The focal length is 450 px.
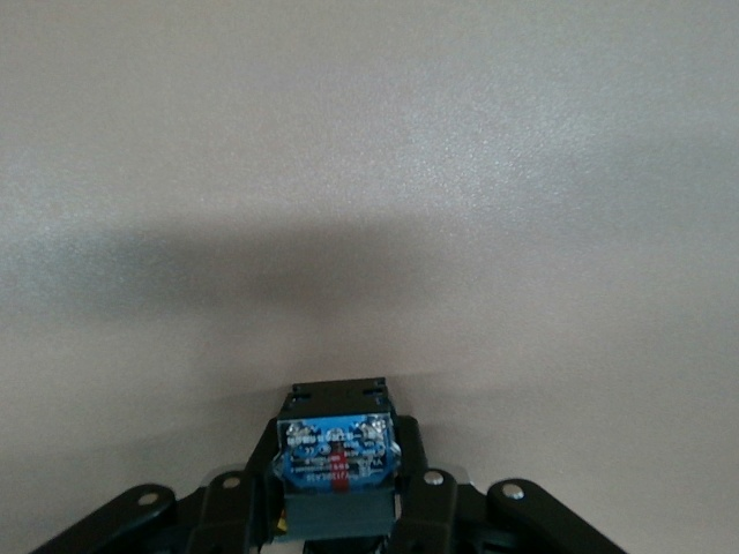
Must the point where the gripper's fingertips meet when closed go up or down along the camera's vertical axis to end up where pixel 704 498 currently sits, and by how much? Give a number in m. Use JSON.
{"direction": "down", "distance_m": 0.019}

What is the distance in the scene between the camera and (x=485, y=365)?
0.15 metres

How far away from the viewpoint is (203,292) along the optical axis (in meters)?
0.15

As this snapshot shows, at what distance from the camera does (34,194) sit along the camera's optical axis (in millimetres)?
142

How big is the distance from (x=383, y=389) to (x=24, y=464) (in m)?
0.13

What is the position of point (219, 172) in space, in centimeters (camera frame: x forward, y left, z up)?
(14.1, 4.8, 3.4)

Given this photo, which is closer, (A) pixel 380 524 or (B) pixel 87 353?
(A) pixel 380 524

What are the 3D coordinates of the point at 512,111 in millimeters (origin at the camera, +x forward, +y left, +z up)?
(139, -44, 53)

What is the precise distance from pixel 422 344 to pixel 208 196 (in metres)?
0.09

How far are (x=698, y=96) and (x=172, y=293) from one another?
0.18 metres

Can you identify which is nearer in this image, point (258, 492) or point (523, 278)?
point (258, 492)

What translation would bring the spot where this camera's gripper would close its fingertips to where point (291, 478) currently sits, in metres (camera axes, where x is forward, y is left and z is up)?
(-0.038, 0.012, 0.003)

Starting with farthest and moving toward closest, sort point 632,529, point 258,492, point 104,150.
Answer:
point 632,529, point 104,150, point 258,492

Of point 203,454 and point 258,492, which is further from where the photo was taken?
point 203,454

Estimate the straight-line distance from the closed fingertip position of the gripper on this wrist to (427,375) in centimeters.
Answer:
4.2

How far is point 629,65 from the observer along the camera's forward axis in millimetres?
138

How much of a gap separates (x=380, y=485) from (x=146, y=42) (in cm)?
15.0

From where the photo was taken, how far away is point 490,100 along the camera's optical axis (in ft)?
0.46

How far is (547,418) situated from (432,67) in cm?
12.3

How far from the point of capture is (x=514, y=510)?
0.10 meters

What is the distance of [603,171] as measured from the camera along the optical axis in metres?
0.14

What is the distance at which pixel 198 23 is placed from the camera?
5.31 inches

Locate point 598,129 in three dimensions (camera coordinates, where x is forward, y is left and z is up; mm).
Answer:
(140, -72, 47)

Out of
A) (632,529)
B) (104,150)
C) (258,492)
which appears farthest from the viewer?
(632,529)

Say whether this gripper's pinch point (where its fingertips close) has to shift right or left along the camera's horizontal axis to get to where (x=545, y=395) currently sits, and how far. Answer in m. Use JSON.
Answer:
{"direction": "right", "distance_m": 0.070}

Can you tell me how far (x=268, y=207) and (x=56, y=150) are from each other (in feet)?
0.23

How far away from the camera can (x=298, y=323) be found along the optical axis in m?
0.15
